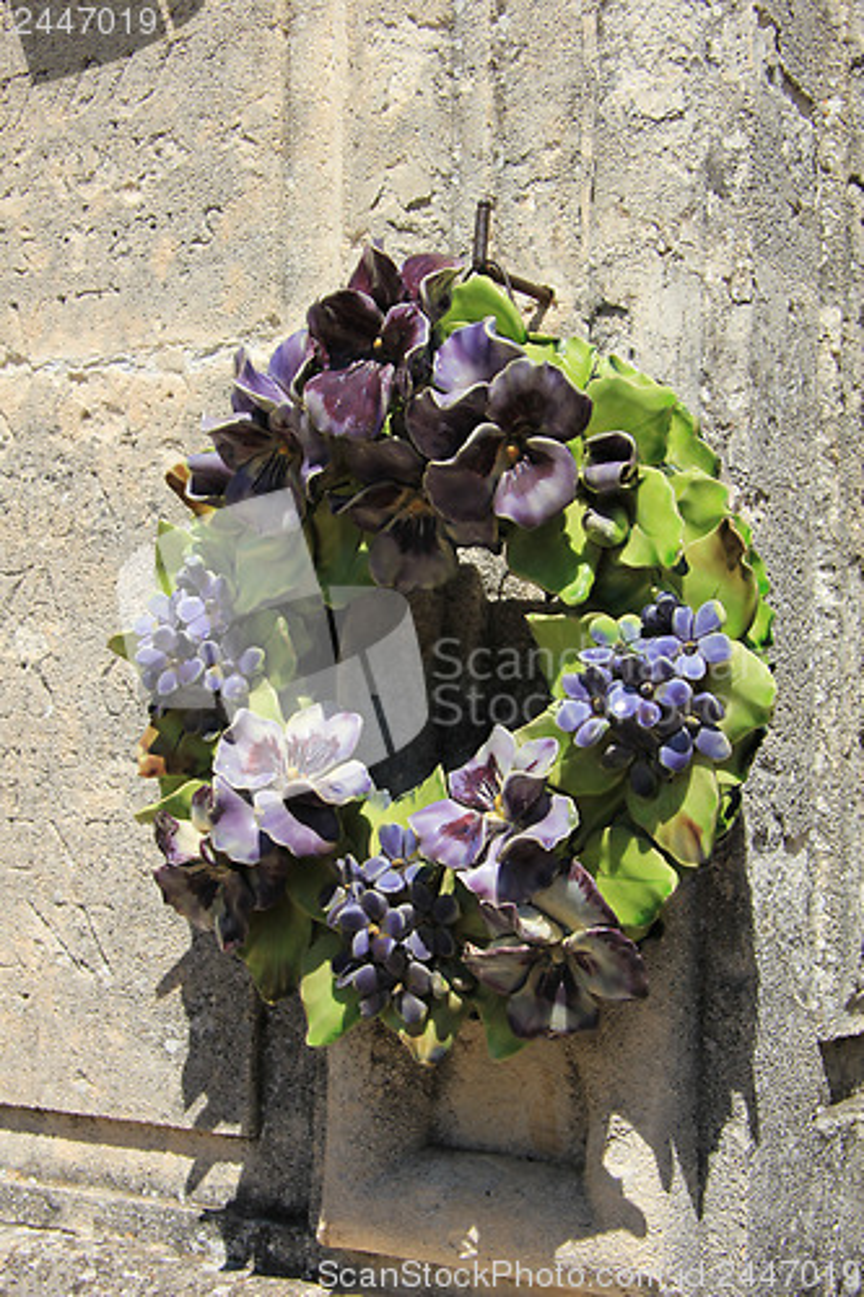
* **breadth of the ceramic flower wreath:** 260 millimetres
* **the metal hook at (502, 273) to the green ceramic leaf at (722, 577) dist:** 175 millimetres
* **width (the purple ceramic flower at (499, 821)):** 61 millimetres
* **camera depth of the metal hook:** 889 millimetres
